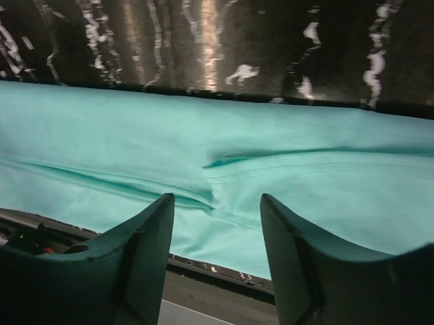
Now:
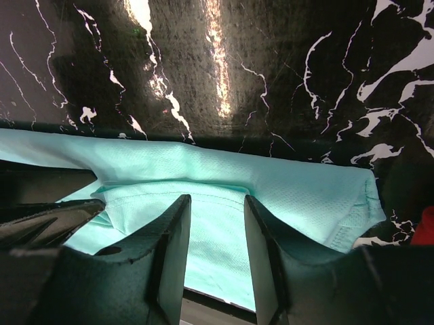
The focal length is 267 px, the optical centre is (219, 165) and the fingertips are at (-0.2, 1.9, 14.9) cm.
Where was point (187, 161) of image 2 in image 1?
[358, 128]
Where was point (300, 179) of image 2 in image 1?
out of view
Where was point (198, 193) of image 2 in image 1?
[361, 163]
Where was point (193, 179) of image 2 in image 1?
[356, 148]
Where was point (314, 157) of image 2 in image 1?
out of view
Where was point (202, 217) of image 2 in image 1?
[351, 190]
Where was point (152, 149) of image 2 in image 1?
[316, 115]
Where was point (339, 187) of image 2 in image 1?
out of view
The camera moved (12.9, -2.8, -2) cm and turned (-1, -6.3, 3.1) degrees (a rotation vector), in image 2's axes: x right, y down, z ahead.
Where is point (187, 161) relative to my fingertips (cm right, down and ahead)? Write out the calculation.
Same point in image 1: (358, 128)
Lens distortion: small
With the camera's turn undone = (358, 128) rotated by (1, 6.3, -3.1) degrees = (396, 112)
Parallax in x = 396 - 187 = 209 px
Pixels from centre = 396 - 219 = 177 px
Depth = (focal length · move right - pixels from centre · move ahead) / parallax = (267 · 12.9 - 177 · (-2)) / 209 = (3444.3 - (-354)) / 209 = 3798.3 / 209 = 18.2 cm
Right of the camera = (x - centre x) · depth / focal length = (187 - 219) · 18.2 / 267 = -2.2 cm
Down from the camera = (y - centre y) · depth / focal length = (161 - 165) · 18.2 / 267 = -0.3 cm
Offset = (right, down, depth) - fingertips = (-2.2, -0.3, 18.2) - (-0.2, 1.9, 14.9) = (-2.0, -2.2, 3.3) cm
Between the fingers? no
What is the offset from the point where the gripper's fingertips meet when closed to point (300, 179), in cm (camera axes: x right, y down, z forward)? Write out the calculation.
Same point in image 1: out of view, so can't triangulate
Depth by eye ≈ 14.5 cm
Right of the camera = (x - centre x) · depth / focal length = (300 - 219) · 14.5 / 267 = 4.4 cm
Down from the camera = (y - centre y) · depth / focal length = (179 - 165) · 14.5 / 267 = 0.8 cm
Offset = (right, down, depth) - fingertips = (4.4, 0.8, 14.5) - (-0.2, 1.9, 14.9) = (4.6, -1.1, -0.4) cm
Between the fingers? maybe
